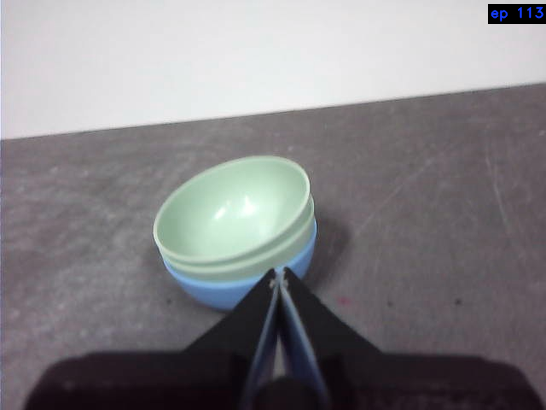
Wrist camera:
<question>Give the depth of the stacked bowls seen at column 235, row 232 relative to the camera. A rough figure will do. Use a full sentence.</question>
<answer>From the lens, the stacked bowls seen at column 235, row 232 are about 393 millimetres away.</answer>
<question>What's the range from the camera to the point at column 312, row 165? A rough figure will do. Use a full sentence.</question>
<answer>The point at column 312, row 165 is at a depth of 551 millimetres.</answer>
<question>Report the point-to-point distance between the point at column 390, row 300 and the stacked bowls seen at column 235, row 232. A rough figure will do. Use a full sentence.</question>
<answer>The 3D distance between the point at column 390, row 300 and the stacked bowls seen at column 235, row 232 comes to 163 millimetres.</answer>
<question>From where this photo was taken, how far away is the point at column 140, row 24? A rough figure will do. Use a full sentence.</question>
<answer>The range from the camera to the point at column 140, row 24 is 713 millimetres.</answer>
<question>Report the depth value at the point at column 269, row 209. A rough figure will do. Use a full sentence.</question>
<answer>From the viewpoint of this photo, the point at column 269, row 209 is 371 millimetres away.</answer>
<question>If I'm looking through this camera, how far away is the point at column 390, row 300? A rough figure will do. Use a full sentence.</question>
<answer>The z-distance from the camera to the point at column 390, row 300 is 323 millimetres.</answer>
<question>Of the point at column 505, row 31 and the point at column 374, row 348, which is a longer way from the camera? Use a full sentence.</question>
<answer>Between the point at column 374, row 348 and the point at column 505, row 31, the one that lies farther from the camera is the point at column 505, row 31.</answer>
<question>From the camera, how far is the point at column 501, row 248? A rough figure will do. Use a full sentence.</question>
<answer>The estimated depth of the point at column 501, row 248 from the camera is 354 millimetres.</answer>
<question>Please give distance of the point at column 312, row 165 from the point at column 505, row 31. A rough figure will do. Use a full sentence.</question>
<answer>The point at column 505, row 31 lies at a distance from the point at column 312, row 165 of about 417 millimetres.</answer>
